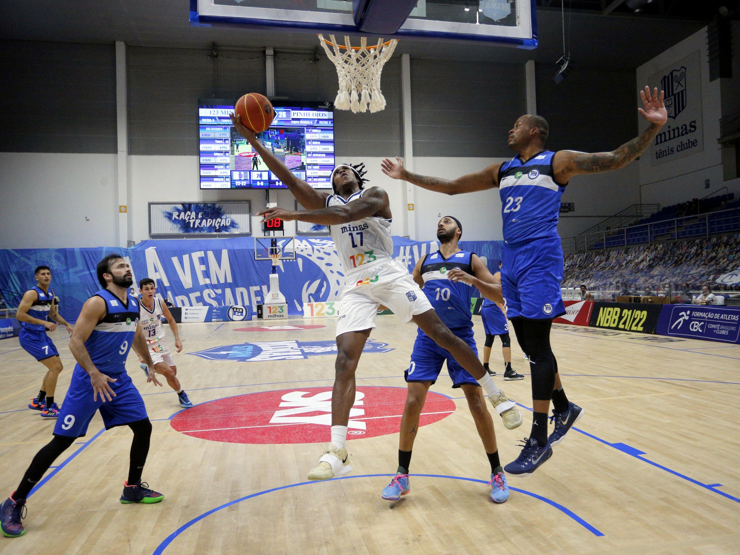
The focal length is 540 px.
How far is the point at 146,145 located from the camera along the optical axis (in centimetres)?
2276

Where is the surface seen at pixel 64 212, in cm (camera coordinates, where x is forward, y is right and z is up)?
(2244, -1272, 270)

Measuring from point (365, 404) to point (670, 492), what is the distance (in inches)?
135

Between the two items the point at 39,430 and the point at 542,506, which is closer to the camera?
the point at 542,506

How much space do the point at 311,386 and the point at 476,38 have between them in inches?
190

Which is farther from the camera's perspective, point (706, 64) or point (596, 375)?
point (706, 64)

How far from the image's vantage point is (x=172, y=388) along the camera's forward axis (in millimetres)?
7091

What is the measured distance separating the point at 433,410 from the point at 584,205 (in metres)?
23.8

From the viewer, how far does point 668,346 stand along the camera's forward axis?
34.8 ft

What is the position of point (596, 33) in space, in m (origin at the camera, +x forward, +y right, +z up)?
(23.43, 9.97, 10.73)

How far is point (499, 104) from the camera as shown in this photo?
25.6 m

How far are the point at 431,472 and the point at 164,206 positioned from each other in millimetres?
21383

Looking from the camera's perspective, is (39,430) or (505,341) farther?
(505,341)

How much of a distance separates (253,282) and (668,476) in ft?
65.7

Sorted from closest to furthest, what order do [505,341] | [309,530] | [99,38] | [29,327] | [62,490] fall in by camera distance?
[309,530], [62,490], [29,327], [505,341], [99,38]

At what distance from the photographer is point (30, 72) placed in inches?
874

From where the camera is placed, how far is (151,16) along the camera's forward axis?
20810 mm

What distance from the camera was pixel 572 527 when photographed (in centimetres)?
293

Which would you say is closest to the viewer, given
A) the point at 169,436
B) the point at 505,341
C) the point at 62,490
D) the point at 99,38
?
the point at 62,490

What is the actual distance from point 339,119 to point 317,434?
808 inches

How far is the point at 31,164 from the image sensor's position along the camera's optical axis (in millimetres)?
22269

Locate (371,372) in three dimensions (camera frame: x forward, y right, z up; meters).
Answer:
(8.48, 0.03, -1.50)

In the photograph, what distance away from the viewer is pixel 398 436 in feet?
16.3
